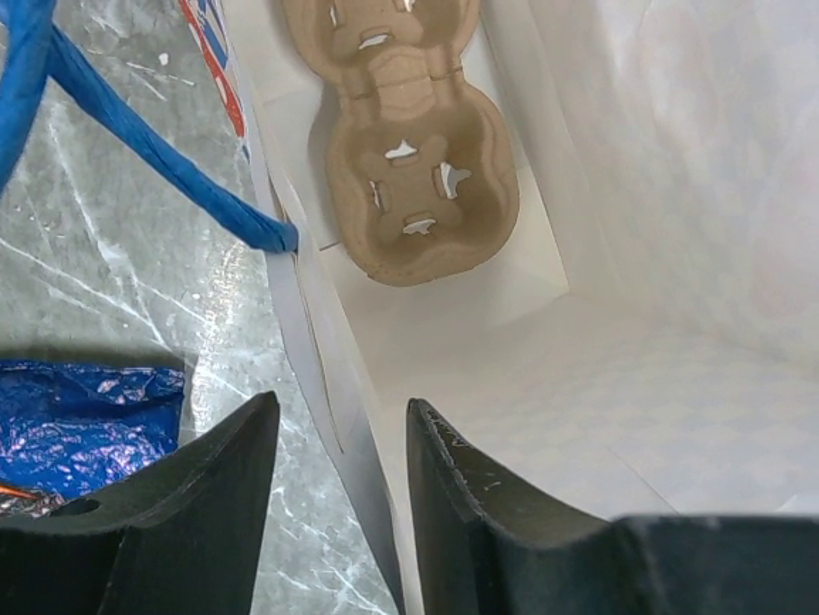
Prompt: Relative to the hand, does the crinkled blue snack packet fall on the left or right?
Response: left

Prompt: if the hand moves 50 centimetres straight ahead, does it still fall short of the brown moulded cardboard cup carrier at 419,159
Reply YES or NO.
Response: NO

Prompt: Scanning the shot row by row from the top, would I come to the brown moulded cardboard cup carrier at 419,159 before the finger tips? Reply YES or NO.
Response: YES

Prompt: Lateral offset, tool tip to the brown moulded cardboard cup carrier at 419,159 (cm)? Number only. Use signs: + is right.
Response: +3.5

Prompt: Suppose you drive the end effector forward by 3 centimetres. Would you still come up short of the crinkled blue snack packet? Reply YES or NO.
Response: YES

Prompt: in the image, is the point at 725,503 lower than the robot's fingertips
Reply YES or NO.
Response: YES

